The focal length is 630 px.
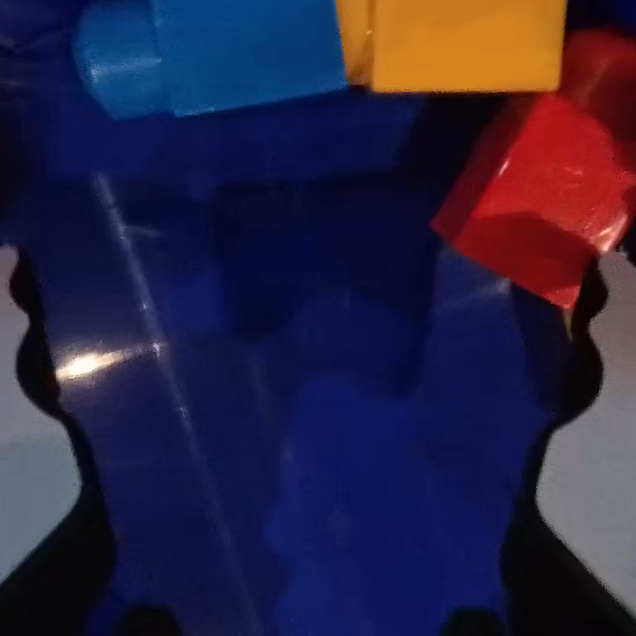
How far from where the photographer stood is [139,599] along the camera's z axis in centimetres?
21.7

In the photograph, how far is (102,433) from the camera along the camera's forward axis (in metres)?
0.195

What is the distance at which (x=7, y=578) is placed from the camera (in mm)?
64

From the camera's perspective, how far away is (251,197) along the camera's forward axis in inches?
6.67

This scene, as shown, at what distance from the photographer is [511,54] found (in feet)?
0.412

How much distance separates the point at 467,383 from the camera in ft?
0.607

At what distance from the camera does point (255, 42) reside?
12.6cm

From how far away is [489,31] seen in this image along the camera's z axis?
12.4cm
